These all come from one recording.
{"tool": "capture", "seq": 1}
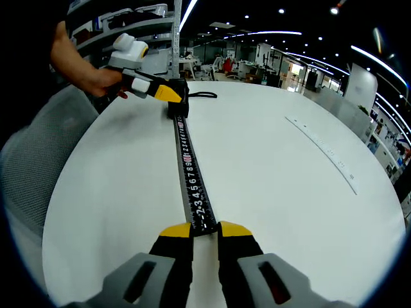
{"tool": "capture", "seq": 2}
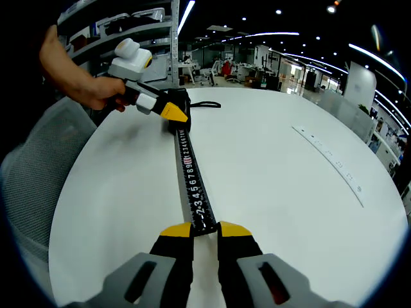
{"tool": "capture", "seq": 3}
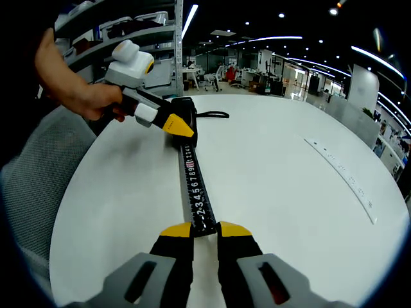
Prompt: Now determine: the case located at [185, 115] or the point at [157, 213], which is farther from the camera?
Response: The case located at [185, 115].

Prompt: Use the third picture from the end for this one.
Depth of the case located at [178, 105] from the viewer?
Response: Approx. 0.270 metres.

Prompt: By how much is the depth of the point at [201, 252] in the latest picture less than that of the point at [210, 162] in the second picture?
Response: 0.099 metres.

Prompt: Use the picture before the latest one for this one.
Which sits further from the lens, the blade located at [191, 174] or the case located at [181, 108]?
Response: The case.

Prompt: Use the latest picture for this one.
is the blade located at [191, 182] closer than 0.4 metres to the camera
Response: Yes.

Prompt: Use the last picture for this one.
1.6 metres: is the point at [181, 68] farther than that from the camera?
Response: No.

